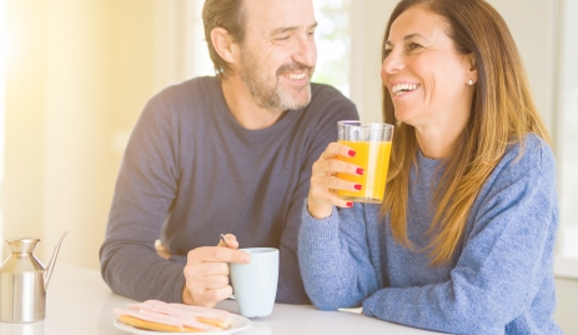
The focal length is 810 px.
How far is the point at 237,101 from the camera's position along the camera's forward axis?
2.01 metres

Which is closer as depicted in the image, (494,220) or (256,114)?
(494,220)

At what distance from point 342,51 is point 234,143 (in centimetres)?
247

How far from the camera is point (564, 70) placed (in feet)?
9.22

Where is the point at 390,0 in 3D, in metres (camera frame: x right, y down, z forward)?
(0.42, -0.69, 3.36)

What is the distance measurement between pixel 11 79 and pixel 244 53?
3225mm

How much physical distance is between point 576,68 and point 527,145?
1.50 meters

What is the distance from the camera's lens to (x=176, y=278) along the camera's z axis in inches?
61.2

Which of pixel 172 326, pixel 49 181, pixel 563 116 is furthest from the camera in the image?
pixel 49 181

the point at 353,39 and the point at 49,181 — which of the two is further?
the point at 49,181

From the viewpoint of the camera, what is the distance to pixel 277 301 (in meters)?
1.64

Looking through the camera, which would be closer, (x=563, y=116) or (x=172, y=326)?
(x=172, y=326)

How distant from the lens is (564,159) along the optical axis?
2796 mm

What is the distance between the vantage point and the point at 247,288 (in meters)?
1.39

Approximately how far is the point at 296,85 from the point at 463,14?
1.58 feet

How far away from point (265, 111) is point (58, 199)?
128 inches

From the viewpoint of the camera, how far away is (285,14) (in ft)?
6.42

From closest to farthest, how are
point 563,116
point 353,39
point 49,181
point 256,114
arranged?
point 256,114 → point 563,116 → point 353,39 → point 49,181

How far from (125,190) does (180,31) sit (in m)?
3.27

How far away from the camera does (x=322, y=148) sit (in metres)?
1.89

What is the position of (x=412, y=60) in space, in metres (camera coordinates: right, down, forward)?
(0.25, -0.21, 1.62)

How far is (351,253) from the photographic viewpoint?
1646mm

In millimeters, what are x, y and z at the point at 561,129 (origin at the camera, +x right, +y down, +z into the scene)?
(945, -132, 2809)
